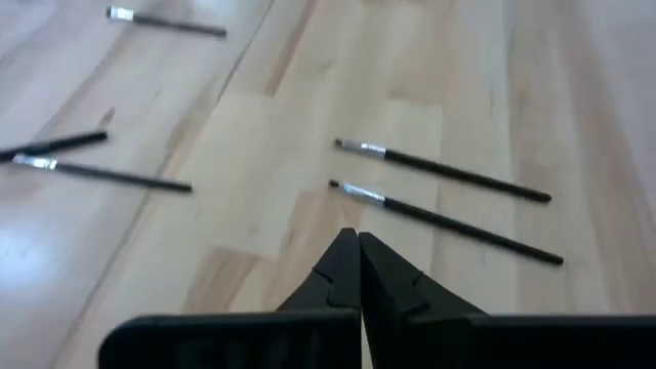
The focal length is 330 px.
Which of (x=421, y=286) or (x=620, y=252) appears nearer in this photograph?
(x=421, y=286)

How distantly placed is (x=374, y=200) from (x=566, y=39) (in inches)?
9.25

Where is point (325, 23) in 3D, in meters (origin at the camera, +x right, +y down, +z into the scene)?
(-0.005, -0.157, 0.315)

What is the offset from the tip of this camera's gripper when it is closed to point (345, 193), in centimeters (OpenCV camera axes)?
(0.0, -1.5, 10.7)

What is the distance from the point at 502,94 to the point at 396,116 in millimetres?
86

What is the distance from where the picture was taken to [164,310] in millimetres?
184

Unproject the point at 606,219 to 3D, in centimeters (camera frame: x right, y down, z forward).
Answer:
(16.6, 1.9, 19.8)

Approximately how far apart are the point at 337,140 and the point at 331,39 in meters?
0.119

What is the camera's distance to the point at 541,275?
18.3 cm

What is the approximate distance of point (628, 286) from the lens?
0.177 metres

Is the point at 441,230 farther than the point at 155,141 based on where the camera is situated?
No

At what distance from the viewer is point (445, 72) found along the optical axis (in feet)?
0.892

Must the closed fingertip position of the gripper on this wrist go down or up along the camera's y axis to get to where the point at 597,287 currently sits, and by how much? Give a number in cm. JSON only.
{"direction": "down", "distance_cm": 3.5}

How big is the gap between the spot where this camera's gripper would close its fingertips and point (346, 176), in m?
0.117

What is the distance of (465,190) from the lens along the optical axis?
21.3 cm

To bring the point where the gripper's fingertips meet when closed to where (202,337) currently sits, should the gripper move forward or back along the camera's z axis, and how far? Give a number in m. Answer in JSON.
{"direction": "back", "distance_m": 0.074}

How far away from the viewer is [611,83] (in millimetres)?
256

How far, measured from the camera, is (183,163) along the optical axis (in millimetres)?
237

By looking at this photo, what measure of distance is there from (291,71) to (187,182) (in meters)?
0.128

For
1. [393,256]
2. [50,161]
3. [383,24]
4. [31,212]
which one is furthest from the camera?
[383,24]

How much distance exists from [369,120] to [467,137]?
0.071m

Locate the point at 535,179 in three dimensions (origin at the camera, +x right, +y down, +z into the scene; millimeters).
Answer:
(133, -5, 215)

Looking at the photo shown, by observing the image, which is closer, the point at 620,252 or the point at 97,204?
the point at 620,252

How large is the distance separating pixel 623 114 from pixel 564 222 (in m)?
0.112

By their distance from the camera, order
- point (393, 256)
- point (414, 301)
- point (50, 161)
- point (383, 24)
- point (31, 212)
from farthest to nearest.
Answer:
point (383, 24) > point (50, 161) > point (31, 212) > point (393, 256) > point (414, 301)

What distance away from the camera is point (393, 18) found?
12.34 inches

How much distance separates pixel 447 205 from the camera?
0.208 meters
